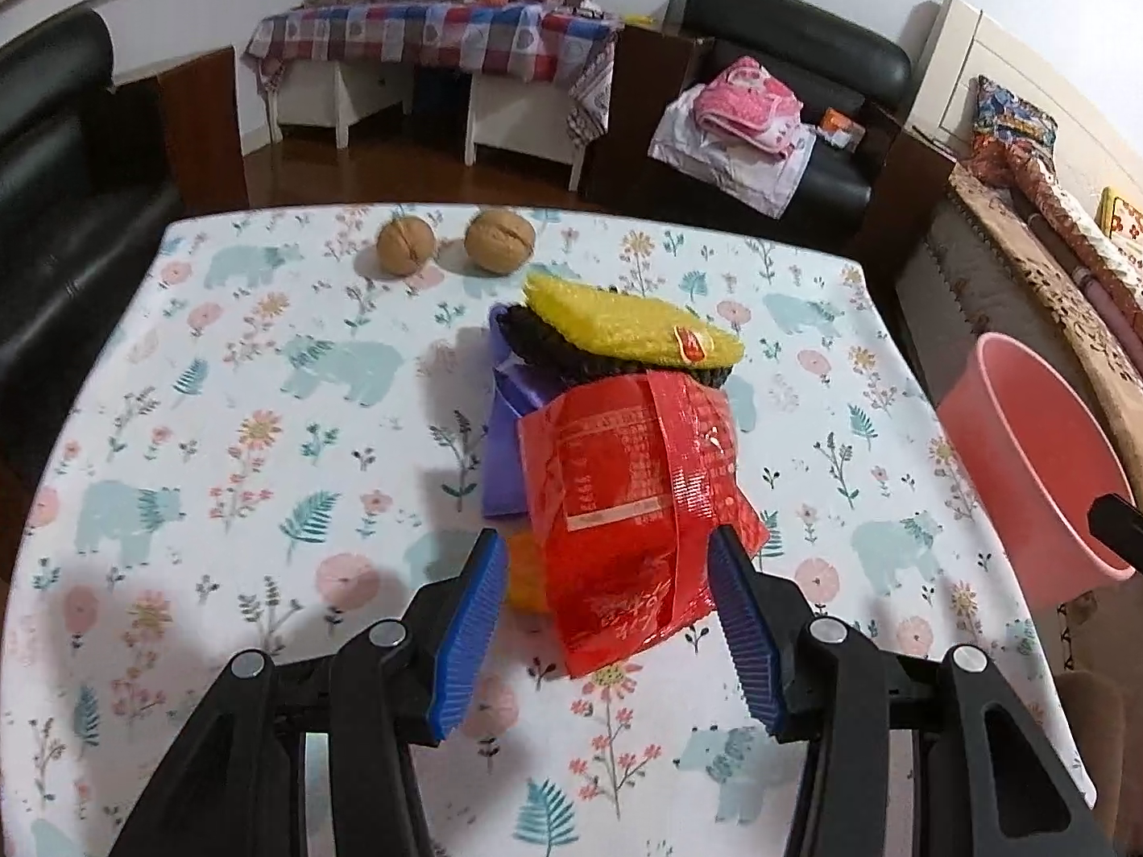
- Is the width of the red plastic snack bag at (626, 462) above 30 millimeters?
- yes
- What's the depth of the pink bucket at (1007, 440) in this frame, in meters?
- 0.22 meters
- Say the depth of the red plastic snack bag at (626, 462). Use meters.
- 0.13 meters
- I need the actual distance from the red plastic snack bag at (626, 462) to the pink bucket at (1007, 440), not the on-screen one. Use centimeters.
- 24 centimeters
